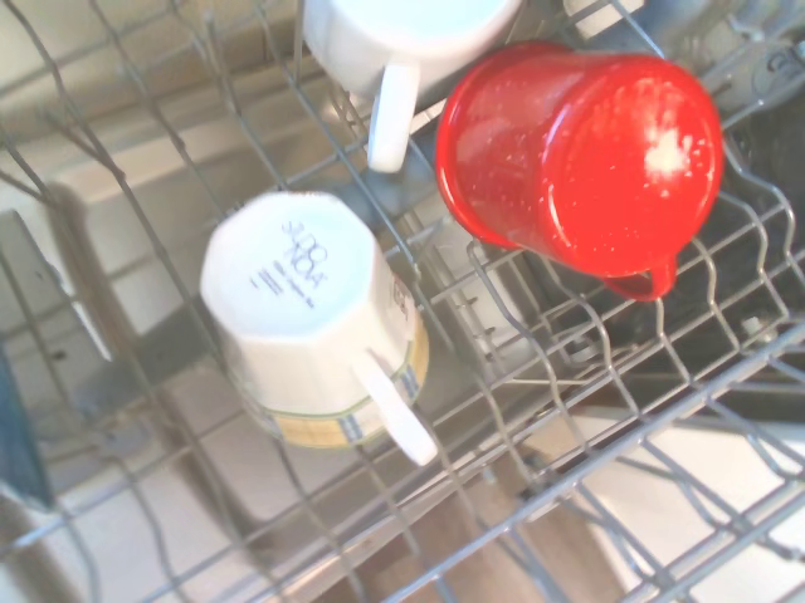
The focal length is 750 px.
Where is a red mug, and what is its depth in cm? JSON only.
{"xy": [580, 158], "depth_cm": 26.2}
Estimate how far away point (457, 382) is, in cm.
70.2
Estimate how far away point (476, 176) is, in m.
0.309
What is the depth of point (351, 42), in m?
0.304
